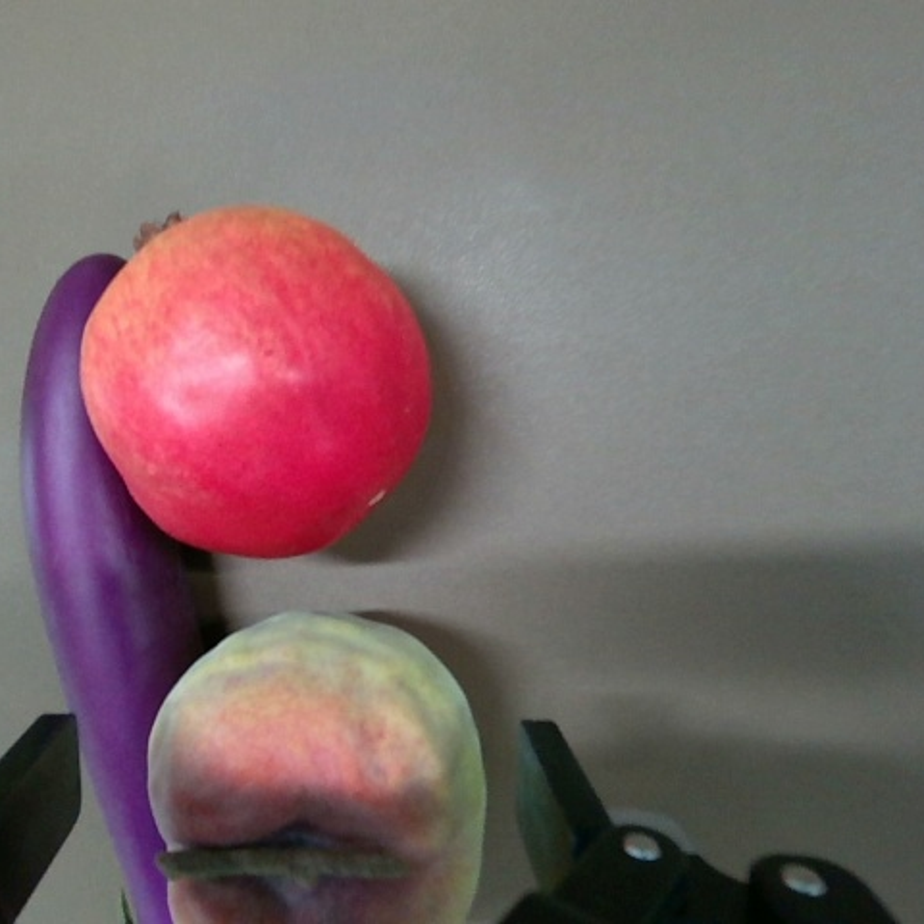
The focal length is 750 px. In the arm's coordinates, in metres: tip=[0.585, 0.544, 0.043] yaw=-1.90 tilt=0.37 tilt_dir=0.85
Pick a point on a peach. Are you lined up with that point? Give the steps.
Peach: at (310, 742)
Spot straight below the gripper: (304, 736)
Error right in the picture: about 0.007 m
Error up in the picture: about 0.004 m
Picture right, in the arm's axes = (cos(yaw), sin(yaw)) = (cos(-1.90), sin(-1.90)) = (-0.323, -0.946)
Picture up, in the arm's axes = (-sin(yaw), cos(yaw)) = (0.946, -0.323)
Move = error right * picture right + error up * picture up = 0.007 * (-0.323, -0.946) + 0.004 * (0.946, -0.323) = (0.002, -0.008) m
New position = tip + move = (0.585, 0.544) + (0.002, -0.008) = (0.587, 0.536) m
Distance to move = sqrt(0.002^2 + (-0.008)^2) = 0.008 m
Lined up (within 0.02 m)? 0.008 < 0.02, so yes
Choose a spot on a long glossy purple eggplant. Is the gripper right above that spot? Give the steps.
Long glossy purple eggplant: at (99, 578)
Spot straight below the gripper: (304, 736)
Error right in the picture: about -0.052 m
Error up in the picture: about 0.033 m
Picture right, in the arm's axes = (cos(yaw), sin(yaw)) = (cos(-1.90), sin(-1.90)) = (-0.323, -0.946)
Picture up, in the arm's axes = (-sin(yaw), cos(yaw)) = (0.946, -0.323)
Move = error right * picture right + error up * picture up = -0.052 * (-0.323, -0.946) + 0.033 * (0.946, -0.323) = (0.048, 0.039) m
New position = tip + move = (0.585, 0.544) + (0.048, 0.039) = (0.633, 0.583) m
Distance to move = sqrt(0.048^2 + 0.039^2) = 0.062 m
Lined up (within 0.02 m)? 0.062 >= 0.02, so no
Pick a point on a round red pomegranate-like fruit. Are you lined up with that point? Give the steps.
Round red pomegranate-like fruit: at (256, 380)
Spot straight below the gripper: (304, 736)
Error right in the picture: about 0.002 m
Error up in the picture: about 0.076 m
Picture right, in the arm's axes = (cos(yaw), sin(yaw)) = (cos(-1.90), sin(-1.90)) = (-0.323, -0.946)
Picture up, in the arm's axes = (-sin(yaw), cos(yaw)) = (0.946, -0.323)
Move = error right * picture right + error up * picture up = 0.002 * (-0.323, -0.946) + 0.076 * (0.946, -0.323) = (0.071, -0.026) m
New position = tip + move = (0.585, 0.544) + (0.071, -0.026) = (0.656, 0.518) m
Distance to move = sqrt(0.071^2 + (-0.026)^2) = 0.076 m
Lined up (within 0.02 m)? 0.076 >= 0.02, so no
